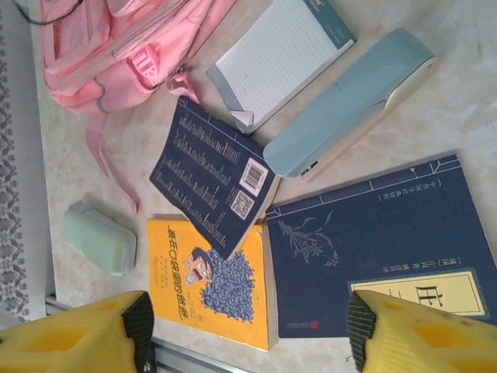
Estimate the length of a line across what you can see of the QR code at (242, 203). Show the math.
Real span ≈ 2.4 cm
Edge pixels: (236, 214), (247, 196)
Apparent span = √((247 - 236)² + (214 - 196)²) = 21 px
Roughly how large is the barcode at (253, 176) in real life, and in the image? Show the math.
Real span ≈ 3.3 cm
Edge pixels: (247, 190), (259, 163)
Apparent span = √((259 - 247)² + (190 - 163)²) = 30 px
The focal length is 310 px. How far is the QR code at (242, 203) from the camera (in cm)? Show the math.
Depth = focal length × real span / apparent span = 310 × 2.4 / 21 = 35.4 cm
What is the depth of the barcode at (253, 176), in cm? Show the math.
Depth = focal length × real span / apparent span = 310 × 3.3 / 30 = 34.1 cm
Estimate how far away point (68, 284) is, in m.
0.653
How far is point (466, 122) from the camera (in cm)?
23.6
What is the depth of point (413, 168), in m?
0.253
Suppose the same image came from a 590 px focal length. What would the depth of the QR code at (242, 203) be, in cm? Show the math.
Depth = focal length × real span / apparent span = 590 × 2.4 / 21 = 67.4 cm
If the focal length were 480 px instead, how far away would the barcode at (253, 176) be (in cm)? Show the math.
Depth = focal length × real span / apparent span = 480 × 3.3 / 30 = 52.8 cm
